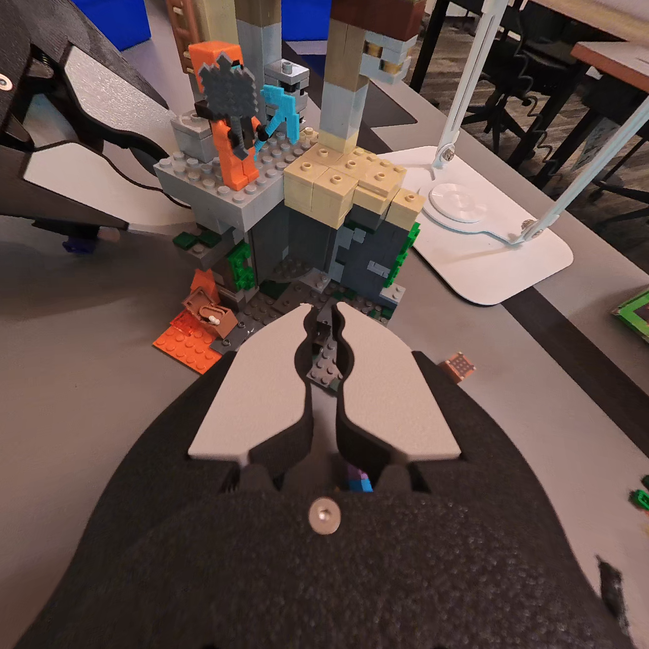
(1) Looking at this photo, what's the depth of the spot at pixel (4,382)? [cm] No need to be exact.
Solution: Roughly 16 cm from the viewpoint.
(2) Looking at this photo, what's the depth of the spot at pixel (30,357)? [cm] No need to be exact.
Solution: Roughly 16 cm from the viewpoint.
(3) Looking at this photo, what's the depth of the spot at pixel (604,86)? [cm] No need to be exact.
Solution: Roughly 104 cm from the viewpoint.
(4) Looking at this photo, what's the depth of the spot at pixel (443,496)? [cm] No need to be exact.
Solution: Roughly 6 cm from the viewpoint.
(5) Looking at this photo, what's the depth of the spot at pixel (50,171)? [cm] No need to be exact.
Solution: Roughly 13 cm from the viewpoint.
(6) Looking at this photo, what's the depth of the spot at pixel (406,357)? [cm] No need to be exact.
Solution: Roughly 9 cm from the viewpoint.
